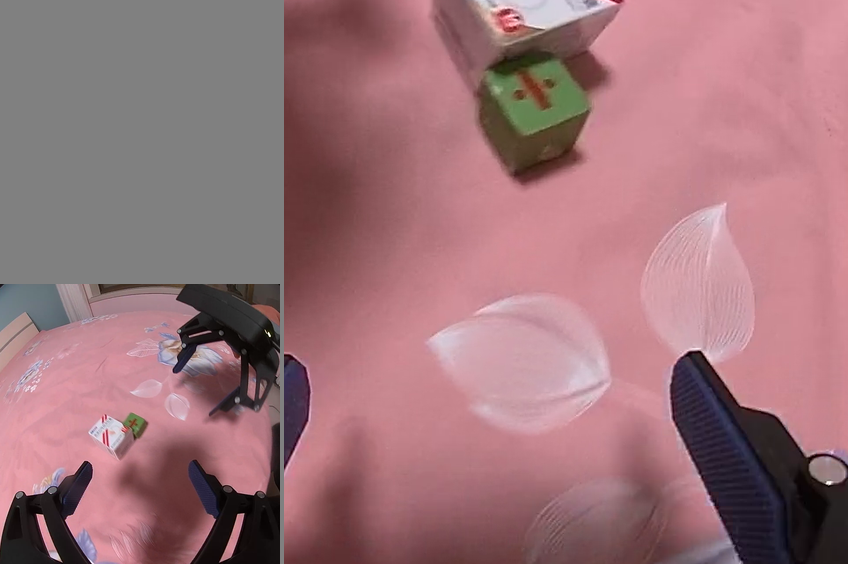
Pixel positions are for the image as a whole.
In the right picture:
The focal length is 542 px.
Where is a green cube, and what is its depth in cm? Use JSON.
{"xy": [535, 110], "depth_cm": 17.5}
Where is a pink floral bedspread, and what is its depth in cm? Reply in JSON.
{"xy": [846, 141], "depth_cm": 21.7}
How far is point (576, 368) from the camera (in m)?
0.170
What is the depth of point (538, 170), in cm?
19.3
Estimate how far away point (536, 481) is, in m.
0.156
